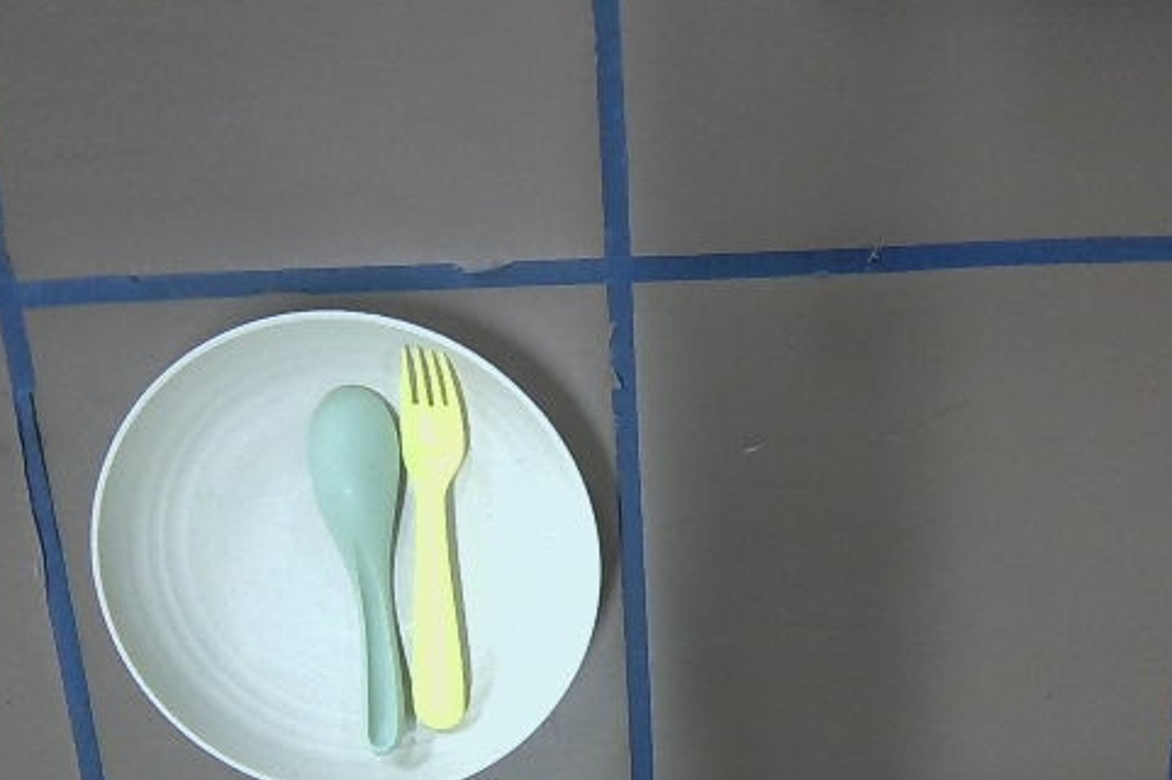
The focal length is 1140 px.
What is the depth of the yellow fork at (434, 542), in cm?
47.0
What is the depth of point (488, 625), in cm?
47.8
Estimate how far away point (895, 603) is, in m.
0.482
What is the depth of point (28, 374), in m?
0.448
